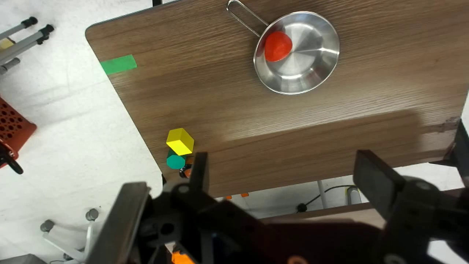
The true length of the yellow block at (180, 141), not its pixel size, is 63mm.
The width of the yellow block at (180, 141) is 43mm.
